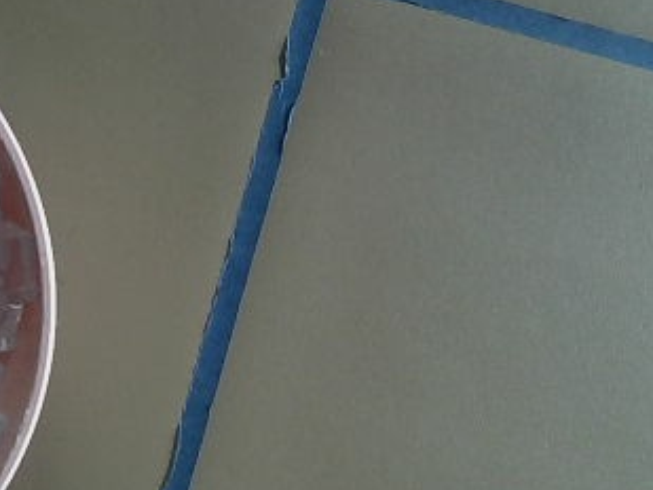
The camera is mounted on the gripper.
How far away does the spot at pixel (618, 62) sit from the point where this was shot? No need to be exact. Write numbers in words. Fifteen inches
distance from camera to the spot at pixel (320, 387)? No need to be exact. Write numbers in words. Fourteen inches
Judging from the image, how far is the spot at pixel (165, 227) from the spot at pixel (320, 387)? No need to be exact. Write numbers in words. Three inches
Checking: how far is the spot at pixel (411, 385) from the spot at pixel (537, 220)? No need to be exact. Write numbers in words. Three inches
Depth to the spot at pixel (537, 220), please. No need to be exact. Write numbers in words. Fifteen inches
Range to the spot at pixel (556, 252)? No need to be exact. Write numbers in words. Fifteen inches
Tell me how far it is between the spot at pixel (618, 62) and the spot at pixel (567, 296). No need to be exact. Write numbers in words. Three inches
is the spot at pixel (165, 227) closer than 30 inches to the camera Yes
